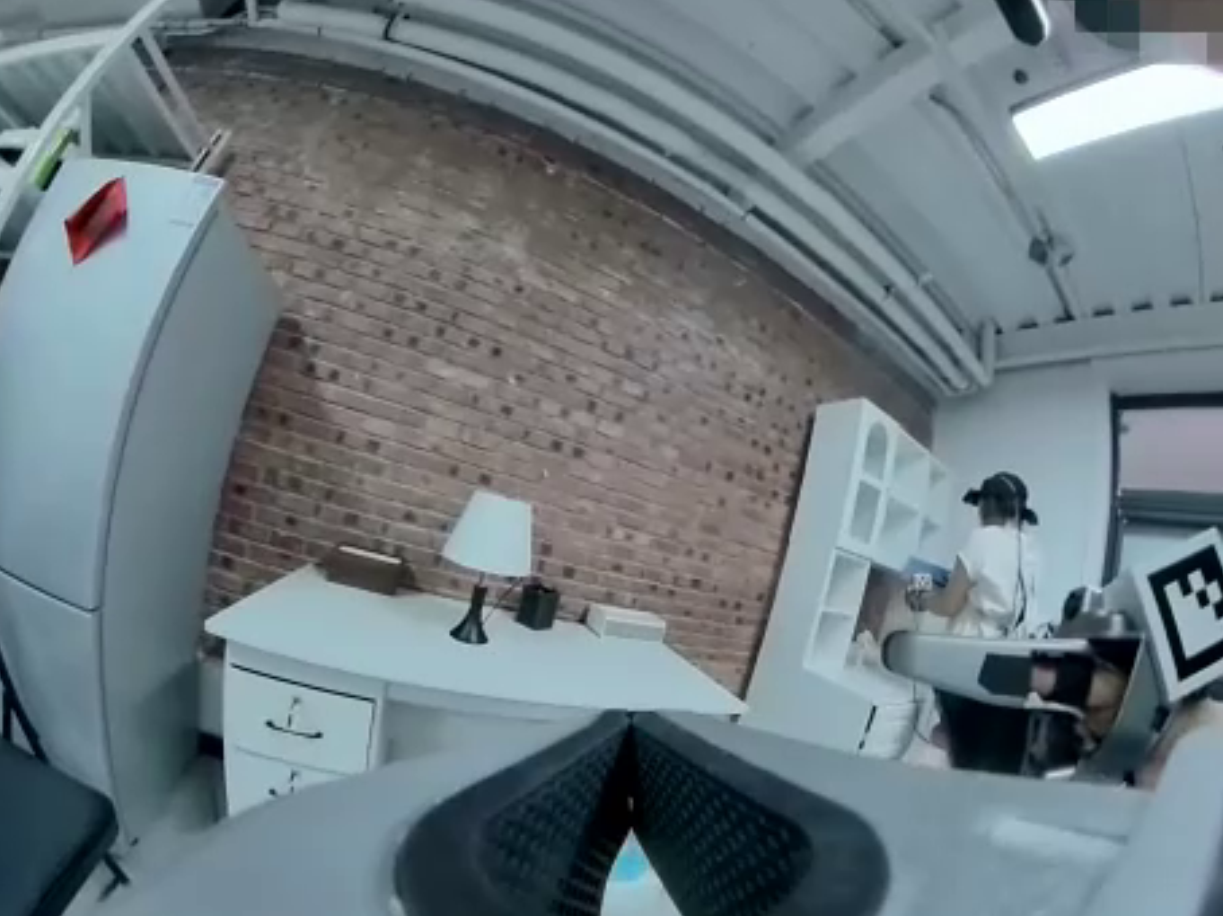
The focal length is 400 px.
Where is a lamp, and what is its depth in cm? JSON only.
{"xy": [494, 534], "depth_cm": 89.8}
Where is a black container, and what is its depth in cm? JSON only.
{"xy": [540, 602], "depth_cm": 118.8}
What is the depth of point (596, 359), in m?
1.40
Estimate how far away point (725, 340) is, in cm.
162.9
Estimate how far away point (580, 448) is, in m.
1.40
